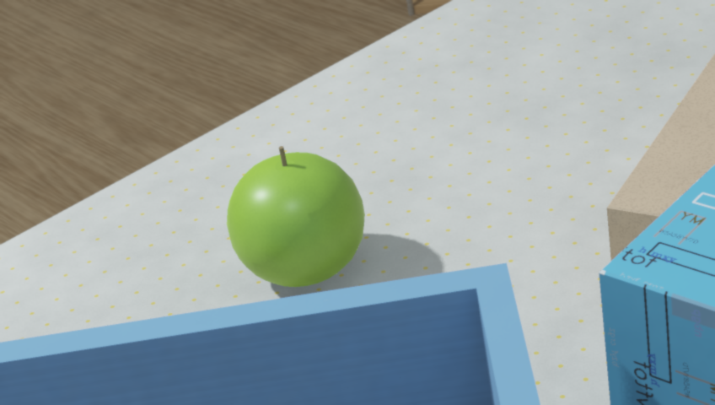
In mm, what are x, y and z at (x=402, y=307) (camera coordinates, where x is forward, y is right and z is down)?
(485, 14, 32)

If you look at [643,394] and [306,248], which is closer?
[643,394]

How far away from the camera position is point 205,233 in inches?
33.46

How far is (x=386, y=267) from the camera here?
79.8 centimetres

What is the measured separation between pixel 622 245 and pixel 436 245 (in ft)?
0.409

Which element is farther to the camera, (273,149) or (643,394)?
(273,149)

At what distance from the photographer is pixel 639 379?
0.492m

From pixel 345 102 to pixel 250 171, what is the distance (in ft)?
0.581

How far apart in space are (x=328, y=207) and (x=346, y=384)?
0.267m

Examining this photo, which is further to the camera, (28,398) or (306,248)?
(306,248)

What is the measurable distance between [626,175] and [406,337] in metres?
0.370

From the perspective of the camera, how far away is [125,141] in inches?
88.22

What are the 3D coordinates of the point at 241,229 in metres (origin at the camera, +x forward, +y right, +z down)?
(0.768, -0.055, 0.013)

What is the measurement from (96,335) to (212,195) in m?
0.392

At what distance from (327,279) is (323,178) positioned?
58mm

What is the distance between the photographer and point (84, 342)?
49.0 cm

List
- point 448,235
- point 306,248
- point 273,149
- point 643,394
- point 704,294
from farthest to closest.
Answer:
point 273,149
point 448,235
point 306,248
point 643,394
point 704,294

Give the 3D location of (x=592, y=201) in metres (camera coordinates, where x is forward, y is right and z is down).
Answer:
(0.820, 0.120, -0.001)

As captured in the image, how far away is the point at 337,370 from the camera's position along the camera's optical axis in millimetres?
496

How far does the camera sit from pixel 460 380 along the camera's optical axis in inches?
19.73

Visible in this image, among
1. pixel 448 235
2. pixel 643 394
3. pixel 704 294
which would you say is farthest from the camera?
pixel 448 235

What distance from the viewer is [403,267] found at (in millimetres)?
796

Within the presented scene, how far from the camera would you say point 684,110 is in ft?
2.499
